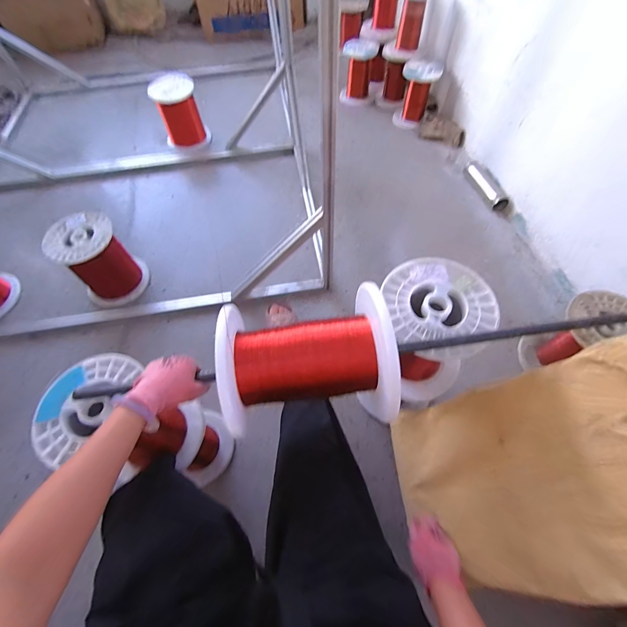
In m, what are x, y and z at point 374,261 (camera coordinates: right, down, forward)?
(0.225, -0.193, 1.206)

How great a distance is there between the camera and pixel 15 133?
1689 millimetres

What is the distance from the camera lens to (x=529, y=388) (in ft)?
1.751

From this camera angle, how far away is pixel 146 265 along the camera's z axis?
1.192 metres

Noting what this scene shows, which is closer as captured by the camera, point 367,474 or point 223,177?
point 367,474

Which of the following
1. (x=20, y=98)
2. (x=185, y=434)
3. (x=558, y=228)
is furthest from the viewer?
(x=20, y=98)

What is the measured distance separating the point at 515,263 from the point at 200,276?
1140 mm

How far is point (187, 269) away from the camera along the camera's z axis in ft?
4.057

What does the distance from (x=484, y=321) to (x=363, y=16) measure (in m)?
2.176

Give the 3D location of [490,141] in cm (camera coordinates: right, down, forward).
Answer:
(69.2, -67.1, 127.4)

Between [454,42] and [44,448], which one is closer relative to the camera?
[44,448]

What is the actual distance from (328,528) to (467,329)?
1.232 feet

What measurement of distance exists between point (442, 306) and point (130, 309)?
3.184 feet

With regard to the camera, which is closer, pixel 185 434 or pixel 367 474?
pixel 185 434

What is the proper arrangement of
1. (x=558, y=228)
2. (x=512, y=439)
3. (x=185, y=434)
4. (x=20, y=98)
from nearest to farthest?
(x=512, y=439), (x=185, y=434), (x=558, y=228), (x=20, y=98)

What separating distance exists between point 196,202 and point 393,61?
1.147 metres

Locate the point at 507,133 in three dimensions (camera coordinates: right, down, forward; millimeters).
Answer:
(710, -659, 1192)

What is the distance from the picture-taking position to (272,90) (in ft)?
4.451

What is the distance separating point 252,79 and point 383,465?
215.7 centimetres

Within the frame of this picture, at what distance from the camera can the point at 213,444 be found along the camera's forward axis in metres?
0.853

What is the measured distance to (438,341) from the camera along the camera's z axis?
0.526m

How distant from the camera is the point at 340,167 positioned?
144.2 centimetres

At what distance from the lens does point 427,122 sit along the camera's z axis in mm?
1534
